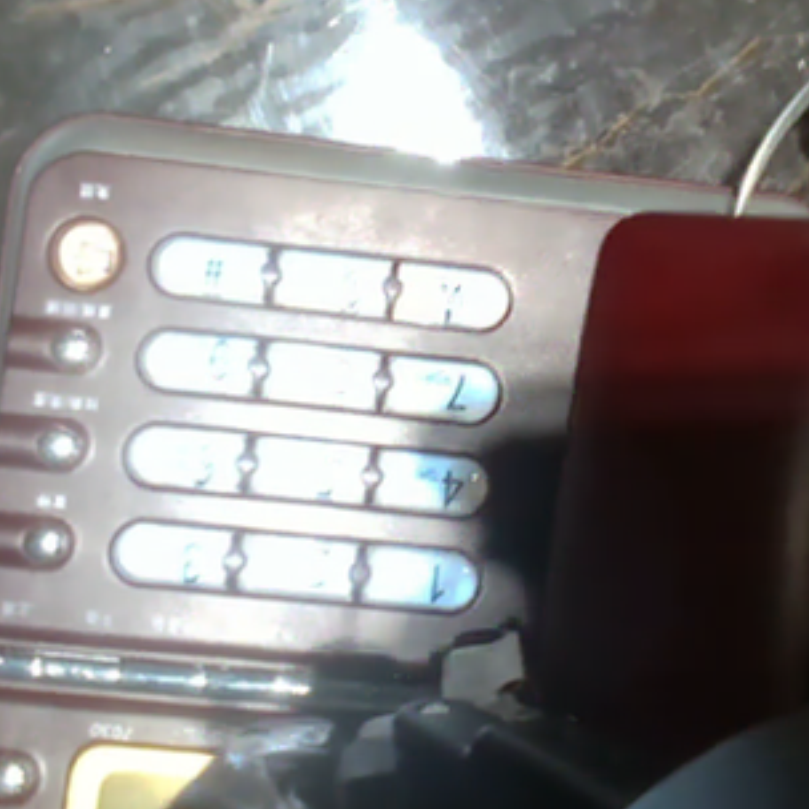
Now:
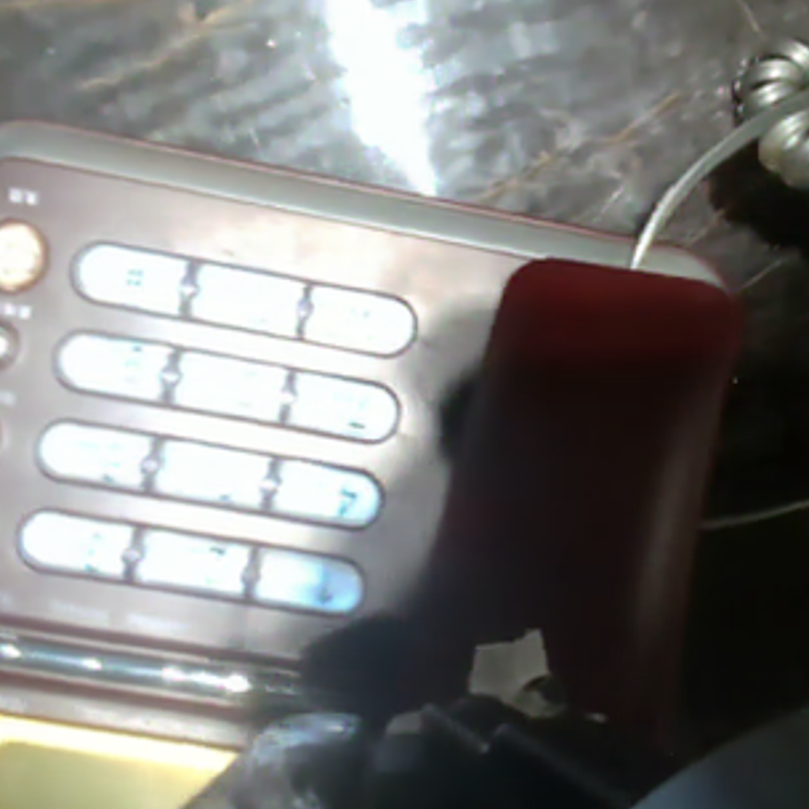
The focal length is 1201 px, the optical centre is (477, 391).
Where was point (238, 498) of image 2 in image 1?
[339, 494]
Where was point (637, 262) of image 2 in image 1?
[741, 208]
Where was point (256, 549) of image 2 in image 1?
[363, 547]
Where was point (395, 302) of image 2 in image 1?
[487, 273]
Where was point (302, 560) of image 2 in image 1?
[411, 554]
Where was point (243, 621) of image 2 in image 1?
[354, 624]
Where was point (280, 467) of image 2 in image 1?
[380, 457]
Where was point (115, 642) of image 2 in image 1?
[222, 656]
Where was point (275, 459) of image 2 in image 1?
[374, 449]
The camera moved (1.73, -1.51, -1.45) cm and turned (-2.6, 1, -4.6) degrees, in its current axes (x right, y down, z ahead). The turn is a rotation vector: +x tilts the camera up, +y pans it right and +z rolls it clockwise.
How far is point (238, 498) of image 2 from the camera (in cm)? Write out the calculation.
Same point in image 1: (339, 494)
Lens distortion: small
Without the rotation = (339, 494) rotated by (2.6, -1, 4.6) degrees = (312, 427)
Parallax in x = 312 − 238 = 74 px
Pixels from centre = 312 − 477 = -165 px
Depth = (focal length × move right − pixels from centre × move ahead) ÷ parallax = (1201 × 1.73 − (-165) × (-1.45)) ÷ 74 = (2077.73 − 239.25) ÷ 74 = 1838.48 ÷ 74 = 24.8 cm
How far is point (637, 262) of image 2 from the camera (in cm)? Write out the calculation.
Same point in image 1: (741, 208)
Lens distortion: small
Without the rotation = (741, 208) rotated by (2.6, -1, 4.6) degrees = (737, 174)
Parallax in x = 737 − 637 = 100 px
Pixels from centre = 737 − 477 = 260 px
Depth = (focal length × move right − pixels from centre × move ahead) ÷ parallax = (1201 × 1.73 − 260 × (-1.45)) ÷ 100 = (2077.73 − (-377)) ÷ 100 = 2454.73 ÷ 100 = 24.5 cm
